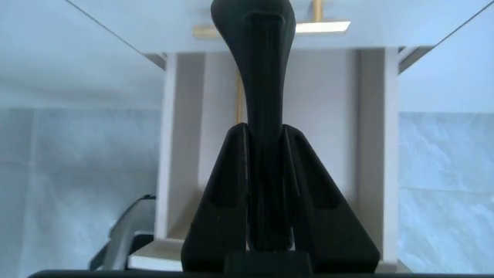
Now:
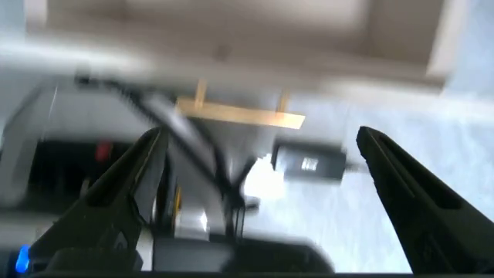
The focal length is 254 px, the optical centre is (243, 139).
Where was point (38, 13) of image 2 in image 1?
[162, 233]
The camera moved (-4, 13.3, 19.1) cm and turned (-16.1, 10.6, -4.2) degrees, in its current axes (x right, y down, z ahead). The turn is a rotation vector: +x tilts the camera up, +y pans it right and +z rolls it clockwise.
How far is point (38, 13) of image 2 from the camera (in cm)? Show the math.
Same point in image 1: (162, 233)
Lens distortion: small
Corrected for the turn = (162, 233) rotated by (16.1, -10.6, 4.2) degrees = (109, 154)
Shift in y = 154 − 13 = 141 px
Pixels from centre = 154 − 139 = 15 px
Depth = (focal length × move down − pixels from centre × move ahead) / shift = (254 × 13.3 − 15 × 19.1) / 141 = (3378.2 − 286.5) / 141 = 3091.7 / 141 = 21.9 cm
